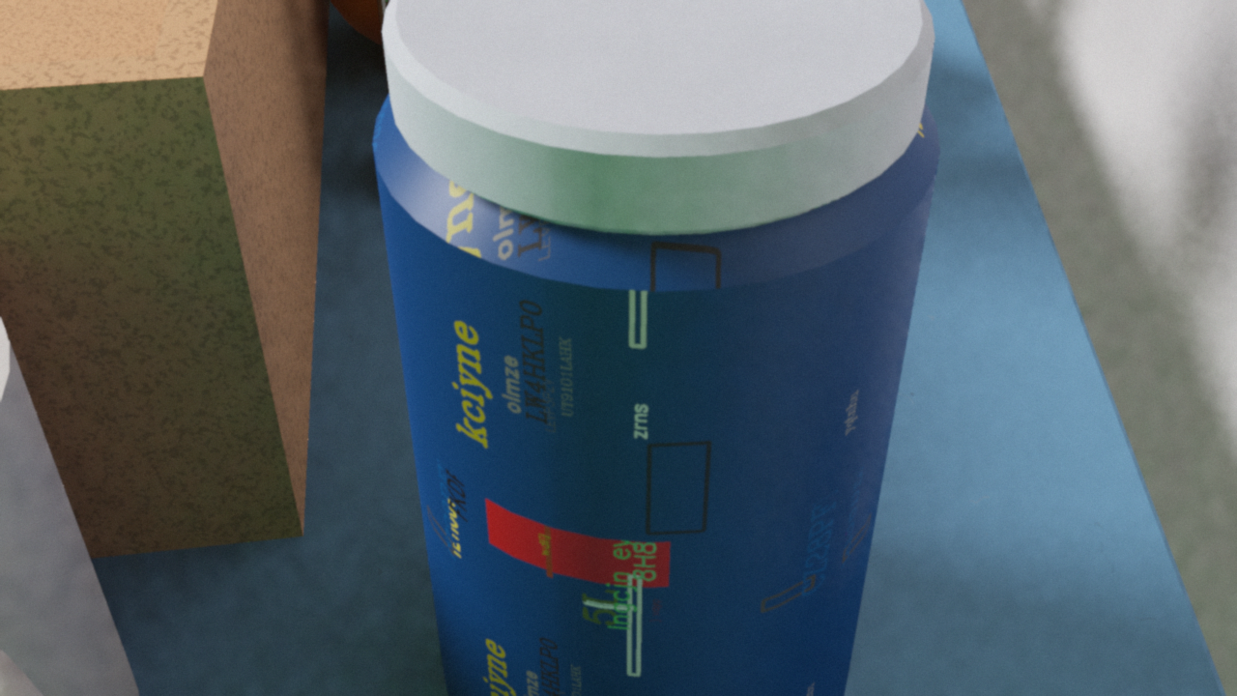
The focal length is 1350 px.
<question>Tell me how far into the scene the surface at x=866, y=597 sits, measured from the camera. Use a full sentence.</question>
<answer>The surface at x=866, y=597 lies at roughly 30.3cm from the camera.</answer>
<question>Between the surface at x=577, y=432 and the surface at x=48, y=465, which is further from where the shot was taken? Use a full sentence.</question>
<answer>Measured from the camera, the farther of the surface at x=48, y=465 and the surface at x=577, y=432 is the surface at x=48, y=465.</answer>
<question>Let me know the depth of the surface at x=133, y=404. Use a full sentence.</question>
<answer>The camera's distance to the surface at x=133, y=404 comes out to 28.5cm.</answer>
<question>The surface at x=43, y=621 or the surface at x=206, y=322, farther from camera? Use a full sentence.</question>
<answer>Out of the surface at x=43, y=621 and the surface at x=206, y=322, the one further from the camera is the surface at x=206, y=322.</answer>
